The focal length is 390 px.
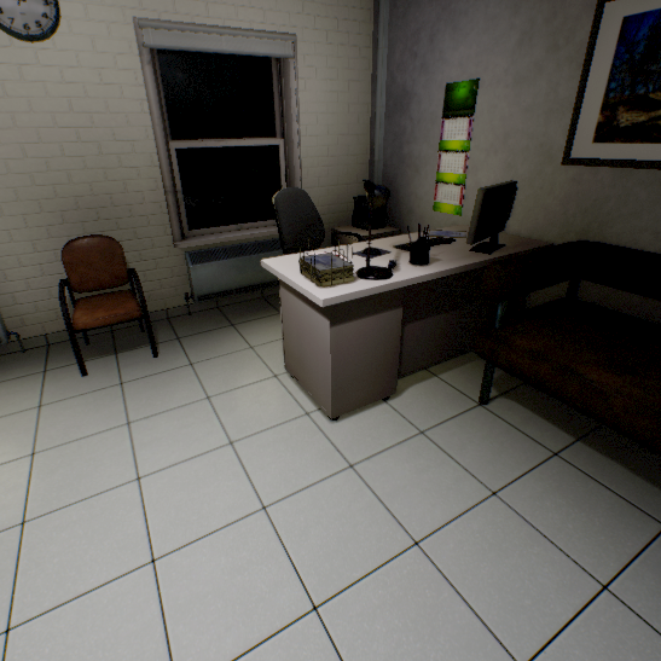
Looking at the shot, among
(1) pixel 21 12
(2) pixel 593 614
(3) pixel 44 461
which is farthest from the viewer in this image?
(1) pixel 21 12

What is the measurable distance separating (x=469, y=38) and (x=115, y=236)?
328 centimetres

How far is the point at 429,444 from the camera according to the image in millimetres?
2252

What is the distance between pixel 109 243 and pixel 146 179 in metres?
0.64

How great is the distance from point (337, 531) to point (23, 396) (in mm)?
2387

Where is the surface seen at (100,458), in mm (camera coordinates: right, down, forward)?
(-1283, 711, 2156)

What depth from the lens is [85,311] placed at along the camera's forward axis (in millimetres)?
2840

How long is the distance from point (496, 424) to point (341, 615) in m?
1.41

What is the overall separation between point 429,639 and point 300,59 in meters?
4.19

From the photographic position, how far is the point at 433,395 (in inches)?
104

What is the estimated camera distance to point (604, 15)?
217 cm

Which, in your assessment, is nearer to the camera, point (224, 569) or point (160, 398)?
point (224, 569)

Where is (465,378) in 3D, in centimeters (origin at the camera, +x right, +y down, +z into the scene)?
(97, 34, 282)

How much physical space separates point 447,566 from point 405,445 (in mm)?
680

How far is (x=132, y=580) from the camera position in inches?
62.3

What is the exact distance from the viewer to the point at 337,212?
4313 mm

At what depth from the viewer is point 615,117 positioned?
227cm

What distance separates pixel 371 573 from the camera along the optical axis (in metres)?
1.61

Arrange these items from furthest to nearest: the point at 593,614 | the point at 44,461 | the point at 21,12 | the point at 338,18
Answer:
the point at 338,18, the point at 21,12, the point at 44,461, the point at 593,614

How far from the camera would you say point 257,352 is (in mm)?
3180

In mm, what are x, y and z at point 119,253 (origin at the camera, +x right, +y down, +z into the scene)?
(-1745, -642, 3109)

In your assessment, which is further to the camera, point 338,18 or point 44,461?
point 338,18

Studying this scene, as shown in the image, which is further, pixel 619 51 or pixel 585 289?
pixel 585 289
